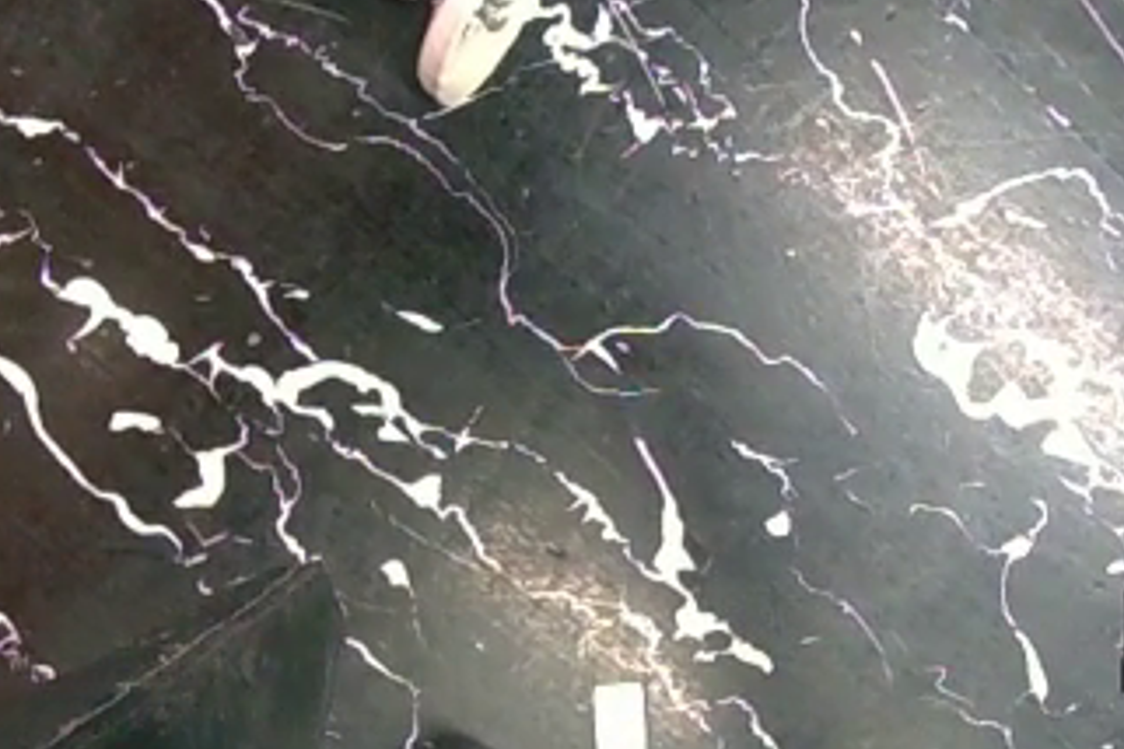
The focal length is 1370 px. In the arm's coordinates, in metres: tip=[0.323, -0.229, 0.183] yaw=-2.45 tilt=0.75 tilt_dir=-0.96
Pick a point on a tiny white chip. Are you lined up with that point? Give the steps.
Tiny white chip: at (618, 708)
Going straight down, the gripper lands at: (675, 421)
Error right in the picture ≈ -0.014 m
Error up in the picture ≈ -0.070 m
Picture right, in the arm's axes = (cos(yaw), sin(yaw)) = (cos(-2.45), sin(-2.45)) = (-0.770, -0.638)
Picture up, in the arm's axes = (-sin(yaw), cos(yaw)) = (0.638, -0.770)
Move = error right × picture right + error up × picture up = -0.014 × (-0.770, -0.638) + (-0.070) × (0.638, -0.770) = (-0.034, 0.063) m
Target = tip + move = (0.323, -0.229) + (-0.034, 0.063) = (0.289, -0.166) m
Length of the move = √((-0.034)² + 0.063²) = 0.072 m
Lined up (within 0.02 m)? 0.072 ≥ 0.02, so no
